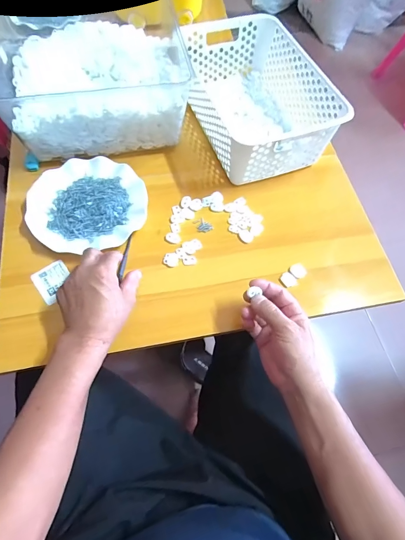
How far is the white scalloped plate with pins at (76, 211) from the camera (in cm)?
51.2
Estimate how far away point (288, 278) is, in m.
0.48
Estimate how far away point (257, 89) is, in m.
0.53
